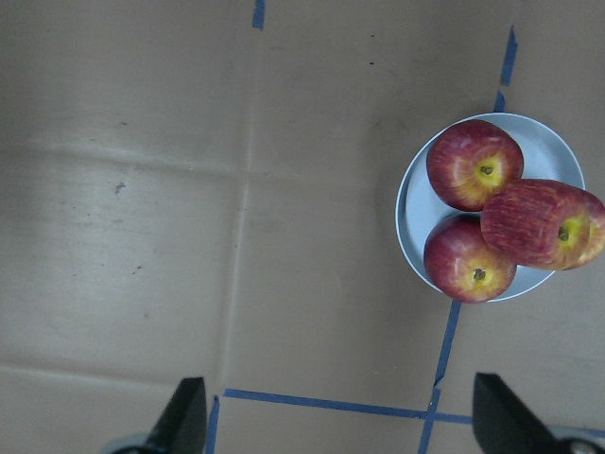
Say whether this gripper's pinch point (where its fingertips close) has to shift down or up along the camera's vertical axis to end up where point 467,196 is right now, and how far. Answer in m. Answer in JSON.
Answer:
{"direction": "up", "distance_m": 0.085}

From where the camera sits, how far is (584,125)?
1.387 ft

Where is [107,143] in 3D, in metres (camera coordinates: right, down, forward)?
(-0.187, -0.081, 0.417)

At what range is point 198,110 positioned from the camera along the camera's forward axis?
0.412 meters

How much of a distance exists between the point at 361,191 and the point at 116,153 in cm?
23.9

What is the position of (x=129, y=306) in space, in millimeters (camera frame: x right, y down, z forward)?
(-180, 81, 453)

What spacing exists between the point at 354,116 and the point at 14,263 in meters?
0.368

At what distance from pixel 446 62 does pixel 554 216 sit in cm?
18.2

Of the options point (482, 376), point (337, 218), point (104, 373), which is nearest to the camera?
point (482, 376)

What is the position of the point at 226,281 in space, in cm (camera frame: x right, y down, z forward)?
(-7.9, 5.4, 44.9)

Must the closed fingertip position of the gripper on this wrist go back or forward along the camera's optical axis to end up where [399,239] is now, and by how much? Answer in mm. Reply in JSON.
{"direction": "forward", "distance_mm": 261}

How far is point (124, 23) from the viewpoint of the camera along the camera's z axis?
0.395 metres

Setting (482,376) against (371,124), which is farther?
(371,124)

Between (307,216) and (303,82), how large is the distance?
12.7 cm

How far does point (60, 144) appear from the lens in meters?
0.416

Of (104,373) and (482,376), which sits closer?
(482,376)

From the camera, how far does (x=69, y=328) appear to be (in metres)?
0.456

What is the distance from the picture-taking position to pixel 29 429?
1.577 ft

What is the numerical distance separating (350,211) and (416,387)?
0.211 meters

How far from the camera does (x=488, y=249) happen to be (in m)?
0.370

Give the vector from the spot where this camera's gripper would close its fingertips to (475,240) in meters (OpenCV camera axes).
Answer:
(0.134, -0.047, 0.213)

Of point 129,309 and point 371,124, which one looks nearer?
point 371,124

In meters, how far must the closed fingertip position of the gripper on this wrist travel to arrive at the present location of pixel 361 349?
0.321

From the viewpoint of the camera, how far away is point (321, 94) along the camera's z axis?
1.351 feet

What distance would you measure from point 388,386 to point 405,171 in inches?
9.21

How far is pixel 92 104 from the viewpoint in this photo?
40.9cm

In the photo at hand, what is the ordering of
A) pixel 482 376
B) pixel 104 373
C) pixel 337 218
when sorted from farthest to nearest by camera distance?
pixel 104 373
pixel 337 218
pixel 482 376
